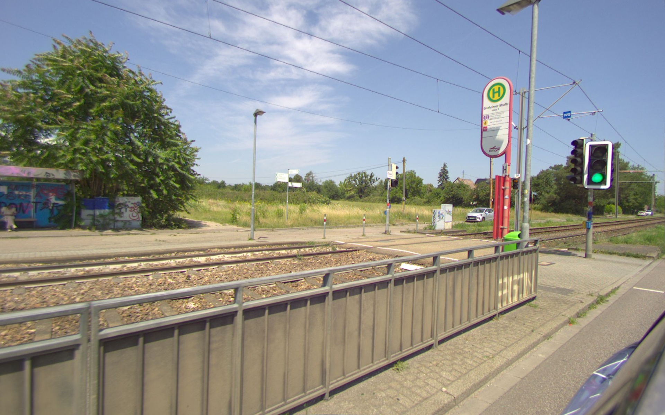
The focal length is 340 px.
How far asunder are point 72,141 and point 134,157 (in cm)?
237

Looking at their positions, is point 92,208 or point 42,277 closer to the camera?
point 42,277

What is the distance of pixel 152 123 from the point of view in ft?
55.4

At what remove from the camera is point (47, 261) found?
7776mm

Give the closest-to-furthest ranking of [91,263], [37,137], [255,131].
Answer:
[91,263] → [255,131] → [37,137]

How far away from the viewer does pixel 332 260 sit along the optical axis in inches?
382

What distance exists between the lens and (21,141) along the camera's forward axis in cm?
1384

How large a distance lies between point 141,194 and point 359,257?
1206 centimetres

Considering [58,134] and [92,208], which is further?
[92,208]

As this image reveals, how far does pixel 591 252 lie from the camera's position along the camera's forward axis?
1050cm

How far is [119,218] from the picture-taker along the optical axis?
16.1m

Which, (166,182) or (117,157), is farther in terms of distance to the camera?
(166,182)

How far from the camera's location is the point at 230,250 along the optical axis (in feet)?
34.0

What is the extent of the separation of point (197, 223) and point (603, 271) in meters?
18.8

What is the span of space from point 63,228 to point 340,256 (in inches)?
495

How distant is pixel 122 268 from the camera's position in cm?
795

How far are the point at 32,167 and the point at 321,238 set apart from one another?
12.5 meters

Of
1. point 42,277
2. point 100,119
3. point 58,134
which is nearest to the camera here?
point 42,277

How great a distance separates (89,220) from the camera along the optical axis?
15.3 metres

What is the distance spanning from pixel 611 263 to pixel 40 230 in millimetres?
20129

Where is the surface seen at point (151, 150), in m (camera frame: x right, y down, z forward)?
(-8.34, -2.39, 16.21)

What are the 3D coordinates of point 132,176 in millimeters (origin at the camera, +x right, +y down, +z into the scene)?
(-9672, -1313, 17019)

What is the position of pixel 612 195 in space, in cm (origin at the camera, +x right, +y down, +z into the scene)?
(5397, -142, 6525)
